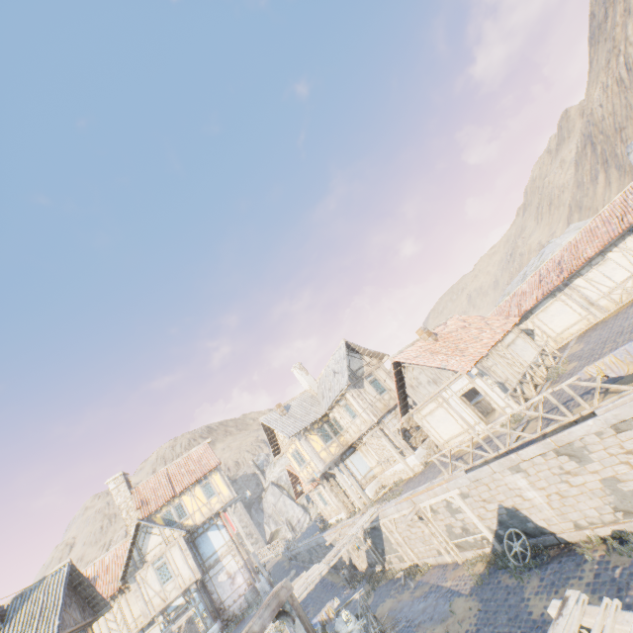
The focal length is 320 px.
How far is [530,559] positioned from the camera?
11672 millimetres

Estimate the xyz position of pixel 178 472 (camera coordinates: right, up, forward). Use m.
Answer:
(-12.32, -13.90, 28.25)

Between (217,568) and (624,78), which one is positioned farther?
(624,78)

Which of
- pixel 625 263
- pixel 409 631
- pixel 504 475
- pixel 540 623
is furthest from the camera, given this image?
pixel 625 263

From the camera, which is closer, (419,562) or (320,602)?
(419,562)

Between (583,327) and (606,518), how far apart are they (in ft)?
43.1

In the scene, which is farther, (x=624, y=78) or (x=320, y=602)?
(x=624, y=78)

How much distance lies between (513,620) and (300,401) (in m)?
19.2

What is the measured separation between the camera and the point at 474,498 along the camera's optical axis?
1362 cm

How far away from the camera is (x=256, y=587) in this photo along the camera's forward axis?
2370 centimetres

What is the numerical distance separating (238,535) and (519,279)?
58.2 metres

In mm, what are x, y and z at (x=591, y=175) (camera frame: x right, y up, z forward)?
(50315, 25745, 57812)

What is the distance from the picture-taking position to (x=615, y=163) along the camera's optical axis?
48750 mm

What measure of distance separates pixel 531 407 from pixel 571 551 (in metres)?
5.30

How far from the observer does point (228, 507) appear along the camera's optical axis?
2678 cm

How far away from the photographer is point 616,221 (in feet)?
56.3

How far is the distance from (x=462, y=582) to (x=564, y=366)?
11.3 metres

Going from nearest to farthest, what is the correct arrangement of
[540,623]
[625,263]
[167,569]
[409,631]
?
[540,623] → [409,631] → [625,263] → [167,569]

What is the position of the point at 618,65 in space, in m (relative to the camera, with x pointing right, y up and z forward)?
(45.94, 38.12, 48.12)

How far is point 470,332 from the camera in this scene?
19.0m

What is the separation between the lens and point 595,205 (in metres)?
53.4

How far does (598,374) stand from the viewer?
9.04m

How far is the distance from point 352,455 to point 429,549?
28.6 feet
